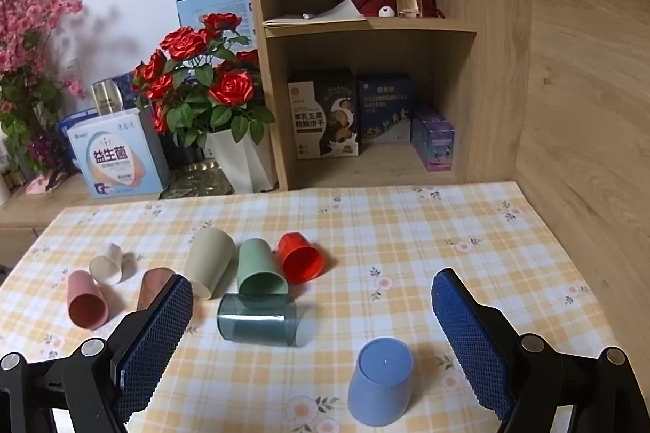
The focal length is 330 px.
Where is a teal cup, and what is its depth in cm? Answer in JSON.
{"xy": [260, 277], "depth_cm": 47.7}
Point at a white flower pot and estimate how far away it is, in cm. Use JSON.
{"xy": [245, 163], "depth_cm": 73.3}
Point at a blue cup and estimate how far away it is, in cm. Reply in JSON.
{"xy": [381, 383], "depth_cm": 25.6}
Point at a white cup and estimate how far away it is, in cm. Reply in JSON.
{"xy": [105, 267], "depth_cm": 51.8}
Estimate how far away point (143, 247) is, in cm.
62.5
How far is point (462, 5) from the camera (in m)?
0.57
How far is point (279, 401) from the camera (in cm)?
34.3
